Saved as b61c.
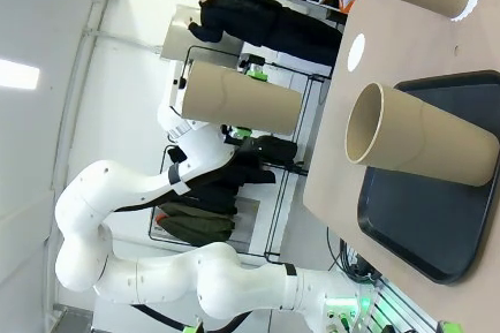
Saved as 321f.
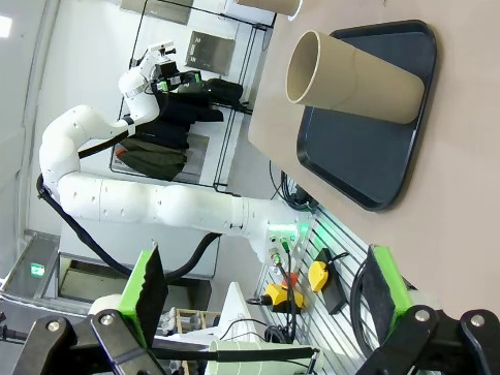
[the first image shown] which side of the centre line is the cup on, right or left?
right
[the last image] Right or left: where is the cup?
right
